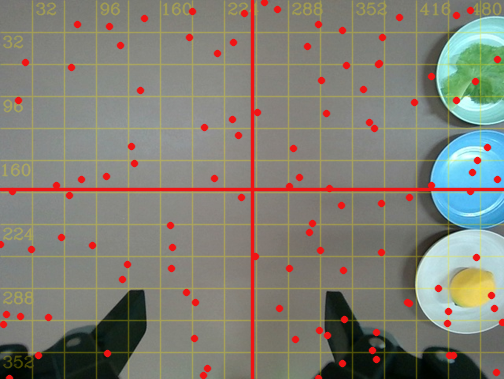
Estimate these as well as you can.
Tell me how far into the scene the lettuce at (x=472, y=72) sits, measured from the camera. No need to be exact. 58 centimetres
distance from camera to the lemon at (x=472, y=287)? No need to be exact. 60 centimetres
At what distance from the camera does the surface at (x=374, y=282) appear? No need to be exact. 65 centimetres
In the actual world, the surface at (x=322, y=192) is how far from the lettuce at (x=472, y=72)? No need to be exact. 37 centimetres
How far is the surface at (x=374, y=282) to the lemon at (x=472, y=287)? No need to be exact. 18 centimetres
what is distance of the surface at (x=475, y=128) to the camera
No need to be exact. 61 centimetres
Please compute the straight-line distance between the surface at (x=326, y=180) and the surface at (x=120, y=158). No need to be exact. 43 centimetres
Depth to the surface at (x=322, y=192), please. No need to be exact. 63 centimetres
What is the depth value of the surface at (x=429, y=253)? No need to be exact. 63 centimetres
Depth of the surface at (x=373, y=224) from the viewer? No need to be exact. 64 centimetres
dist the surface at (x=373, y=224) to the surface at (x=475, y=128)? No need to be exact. 28 centimetres
